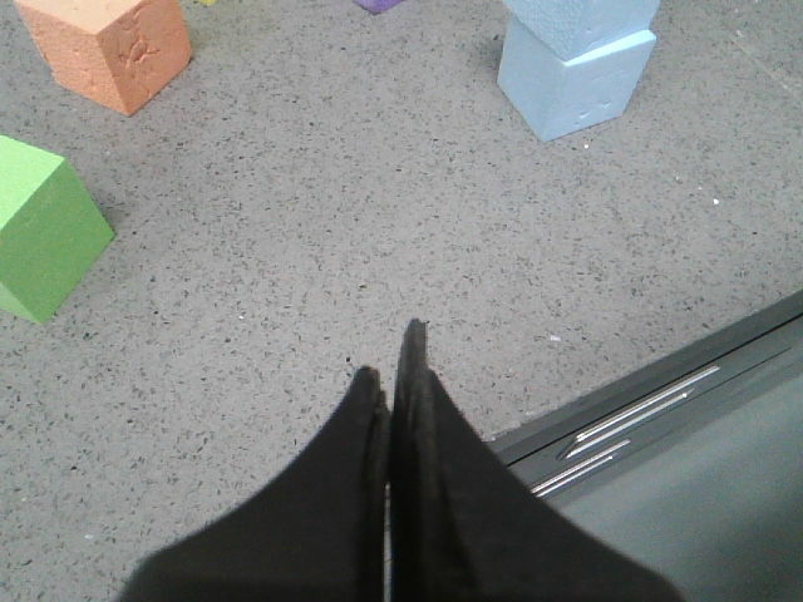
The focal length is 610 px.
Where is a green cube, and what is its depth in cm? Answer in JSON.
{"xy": [40, 226], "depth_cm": 28.3}
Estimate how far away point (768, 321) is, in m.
0.360
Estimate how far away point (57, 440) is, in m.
0.278
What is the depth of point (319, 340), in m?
0.308
